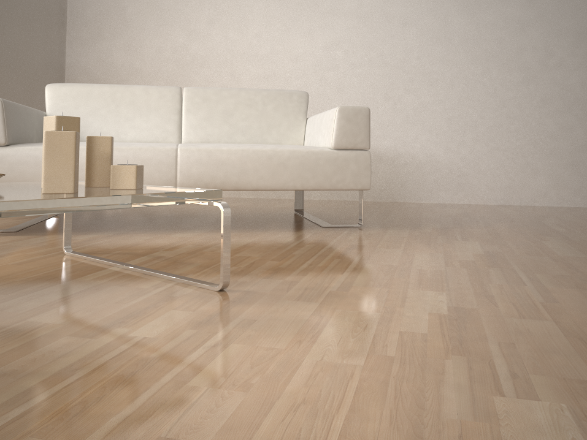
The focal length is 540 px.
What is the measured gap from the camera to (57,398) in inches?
30.9

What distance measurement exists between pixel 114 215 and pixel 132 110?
62cm

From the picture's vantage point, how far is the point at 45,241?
2140mm

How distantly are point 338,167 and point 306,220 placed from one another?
521 millimetres

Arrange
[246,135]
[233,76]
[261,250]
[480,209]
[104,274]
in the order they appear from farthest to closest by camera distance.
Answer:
[233,76] > [480,209] > [246,135] > [261,250] > [104,274]

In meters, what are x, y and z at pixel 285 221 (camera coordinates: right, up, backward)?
(-0.04, -0.01, -2.86)

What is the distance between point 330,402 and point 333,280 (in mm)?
732

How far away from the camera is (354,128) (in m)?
2.45

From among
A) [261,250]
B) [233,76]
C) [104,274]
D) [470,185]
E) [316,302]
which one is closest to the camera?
[316,302]

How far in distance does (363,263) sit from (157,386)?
3.37 feet

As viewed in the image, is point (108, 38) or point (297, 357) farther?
point (108, 38)

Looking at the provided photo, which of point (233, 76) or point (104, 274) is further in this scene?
point (233, 76)

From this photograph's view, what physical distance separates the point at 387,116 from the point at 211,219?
187 cm

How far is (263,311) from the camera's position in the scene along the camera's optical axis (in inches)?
47.6

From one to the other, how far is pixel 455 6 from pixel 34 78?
356 cm

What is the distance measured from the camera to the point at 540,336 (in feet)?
3.50

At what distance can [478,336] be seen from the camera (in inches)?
41.8

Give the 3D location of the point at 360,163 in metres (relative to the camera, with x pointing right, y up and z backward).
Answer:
(0.31, 0.26, -2.48)

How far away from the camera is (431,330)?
3.59 ft

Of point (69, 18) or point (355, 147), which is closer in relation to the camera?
point (355, 147)

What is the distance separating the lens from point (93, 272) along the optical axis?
158cm

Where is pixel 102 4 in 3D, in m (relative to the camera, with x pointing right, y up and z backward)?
(-1.77, 1.97, -4.69)

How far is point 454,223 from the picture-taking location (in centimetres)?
282
